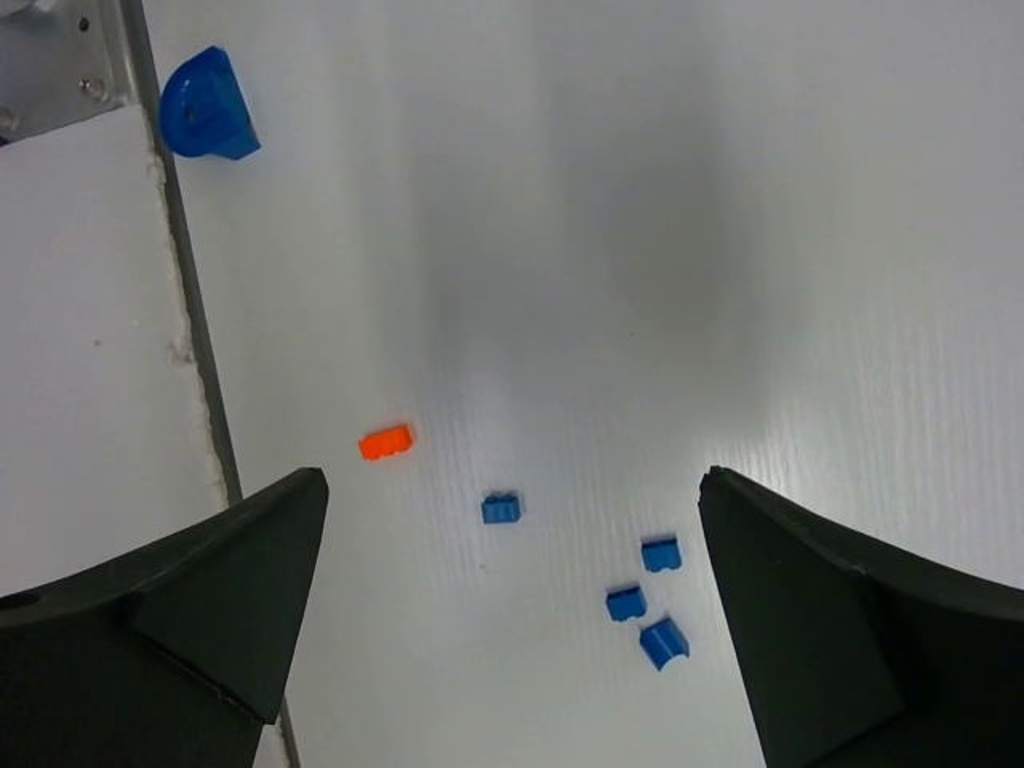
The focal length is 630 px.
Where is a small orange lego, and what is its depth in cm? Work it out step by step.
Location: (384, 442)
Opposite edges: (361, 450), (413, 435)
Span in pixels = √((413 − 361)² + (450 − 435)²) = 54 px
Physical span ≈ 2.6 cm
Depth = focal length × physical span ÷ span in pixels = 630 × 2.6 ÷ 54 = 30.3 cm
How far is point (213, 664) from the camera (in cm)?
9.4
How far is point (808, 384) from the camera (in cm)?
25.0
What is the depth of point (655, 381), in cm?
26.5
